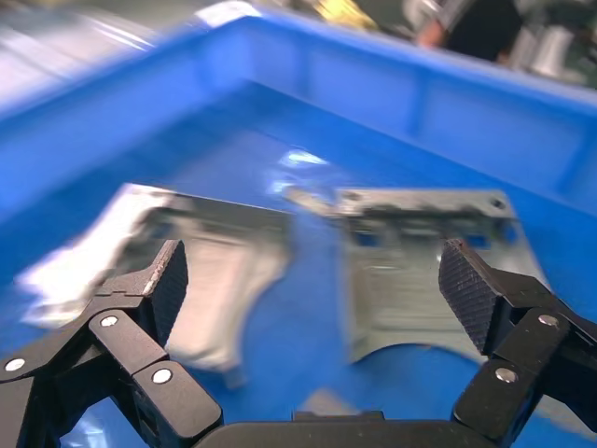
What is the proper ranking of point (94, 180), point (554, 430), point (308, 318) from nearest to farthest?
point (554, 430), point (308, 318), point (94, 180)

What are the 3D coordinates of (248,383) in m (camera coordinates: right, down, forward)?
(-0.029, 0.093, 0.236)

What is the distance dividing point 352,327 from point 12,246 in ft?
0.858

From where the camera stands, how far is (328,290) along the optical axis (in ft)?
0.918

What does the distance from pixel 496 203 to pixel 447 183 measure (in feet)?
0.179

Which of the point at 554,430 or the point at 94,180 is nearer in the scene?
the point at 554,430

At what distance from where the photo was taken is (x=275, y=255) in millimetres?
297

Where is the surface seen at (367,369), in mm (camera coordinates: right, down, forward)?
(41, 86, 240)

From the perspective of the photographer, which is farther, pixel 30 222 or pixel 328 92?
pixel 328 92

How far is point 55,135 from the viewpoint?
0.335 metres

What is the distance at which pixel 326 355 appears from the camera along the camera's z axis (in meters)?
0.247

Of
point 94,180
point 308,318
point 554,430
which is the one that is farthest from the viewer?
point 94,180

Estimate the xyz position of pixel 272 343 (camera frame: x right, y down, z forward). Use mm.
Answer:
(-16, 75, 253)

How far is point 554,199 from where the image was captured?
1.067 feet

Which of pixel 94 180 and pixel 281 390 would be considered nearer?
pixel 281 390

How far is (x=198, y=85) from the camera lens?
424 mm

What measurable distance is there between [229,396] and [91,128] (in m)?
0.265

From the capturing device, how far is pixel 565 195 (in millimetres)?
319

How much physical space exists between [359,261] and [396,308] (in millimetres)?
44

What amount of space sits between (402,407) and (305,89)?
321mm

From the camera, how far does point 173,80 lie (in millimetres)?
400

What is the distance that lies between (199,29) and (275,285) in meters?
0.273

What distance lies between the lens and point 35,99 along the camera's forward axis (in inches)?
12.38
